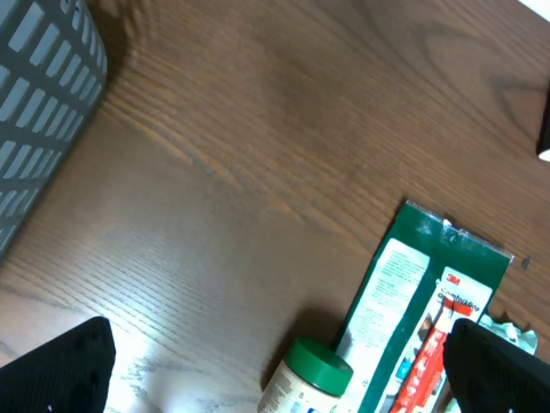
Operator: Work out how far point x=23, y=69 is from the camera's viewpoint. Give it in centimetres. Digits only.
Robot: 20.9
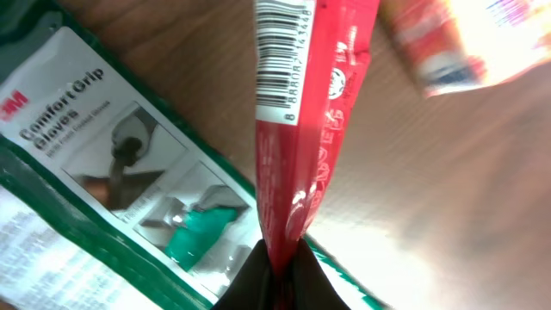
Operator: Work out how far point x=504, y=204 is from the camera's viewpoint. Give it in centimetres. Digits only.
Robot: 18.9
